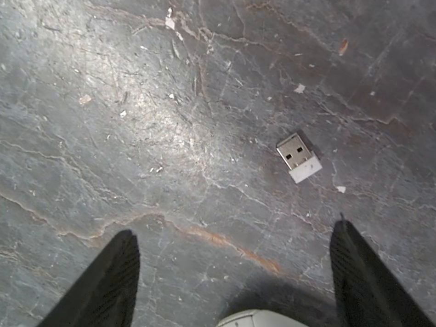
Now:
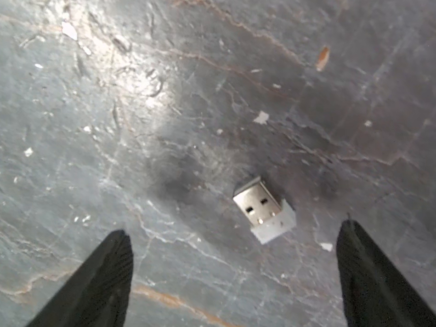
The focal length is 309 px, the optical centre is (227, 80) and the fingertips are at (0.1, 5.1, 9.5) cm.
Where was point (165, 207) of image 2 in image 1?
[223, 158]
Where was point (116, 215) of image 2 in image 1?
[183, 165]
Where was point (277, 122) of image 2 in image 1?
[310, 91]
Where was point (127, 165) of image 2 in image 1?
[198, 124]
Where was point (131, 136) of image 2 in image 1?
[204, 102]
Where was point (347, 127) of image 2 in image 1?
[358, 96]
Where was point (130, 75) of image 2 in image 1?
[209, 56]
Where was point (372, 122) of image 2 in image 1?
[375, 92]
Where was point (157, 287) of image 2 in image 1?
[208, 228]
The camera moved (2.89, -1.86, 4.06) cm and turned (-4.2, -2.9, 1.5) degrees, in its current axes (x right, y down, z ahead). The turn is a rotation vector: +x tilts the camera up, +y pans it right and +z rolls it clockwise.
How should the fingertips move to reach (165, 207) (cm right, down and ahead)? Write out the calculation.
In image 1: (223, 158)
Lens distortion: small
Without the rotation = (223, 158) rotated by (4.2, 2.9, -1.5) degrees = (240, 134)
Parallax in x = 240 - 165 = 75 px
Pixels from centre = 240 - 227 = 13 px
Depth = (focal length * move right - pixels from centre * move ahead) / parallax = (309 * 2.89 - 13 * 4.06) / 75 = (893.01 - 52.78) / 75 = 840.23 / 75 = 11.2 cm
Right of the camera ≈ -2.3 cm
Down from the camera ≈ 4.3 cm
From the fingertips = (right, down, depth) - fingertips = (-2.3, 4.3, 11.2) - (0.1, 5.1, 9.5) = (-2.4, -0.8, 1.7) cm
Between the fingers? no
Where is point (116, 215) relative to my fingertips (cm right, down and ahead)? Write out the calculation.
In image 1: (183, 165)
Lens distortion: small
Without the rotation = (183, 165) rotated by (4.2, 2.9, -1.5) degrees = (201, 142)
Parallax in x = 201 - 116 = 85 px
Pixels from centre = 201 - 227 = -26 px
Depth = (focal length * move right - pixels from centre * move ahead) / parallax = (309 * 2.89 - (-26) * 4.06) / 85 = (893.01 - (-105.56)) / 85 = 998.57 / 85 = 11.7 cm
Right of the camera ≈ -4.3 cm
Down from the camera ≈ 4.8 cm
From the fingertips = (right, down, depth) - fingertips = (-4.3, 4.8, 11.7) - (0.1, 5.1, 9.5) = (-4.4, -0.3, 2.2) cm
Between the fingers? no
